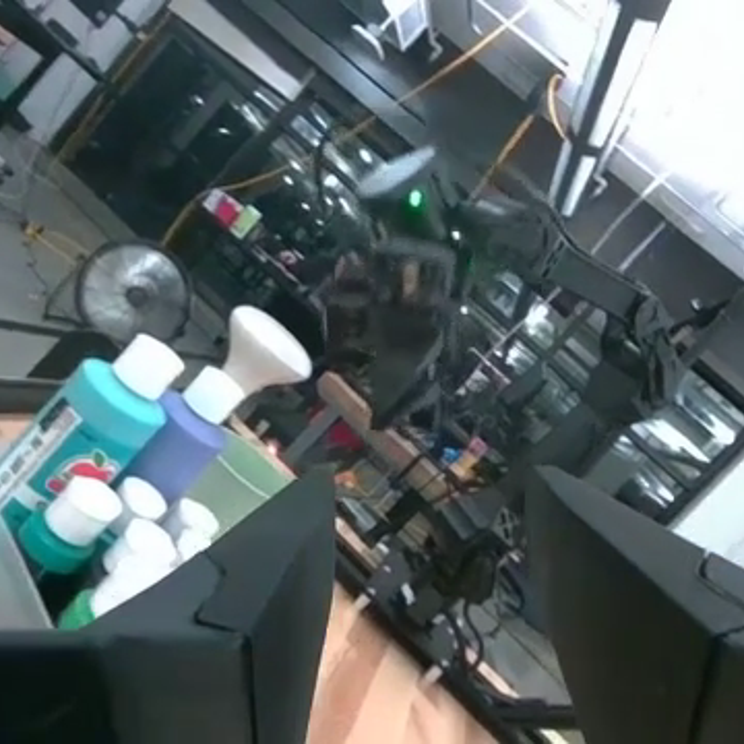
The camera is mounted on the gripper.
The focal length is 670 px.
Estimate the width of the cap near column 149, row 364: is it above 4.1 cm?
[A] Yes
[B] No
B
how far and which way, in camera directions (left/right, up/down, forward/back), is the cap near column 149, row 364 from the bottle near column 94, row 426?
[A] right 2.2 cm, up 3.0 cm and forward 1.3 cm
[B] right 2.2 cm, down 3.0 cm and forward 1.3 cm
[C] left 2.2 cm, up 3.0 cm and forward 1.3 cm
[D] left 2.2 cm, down 3.0 cm and forward 1.3 cm
A
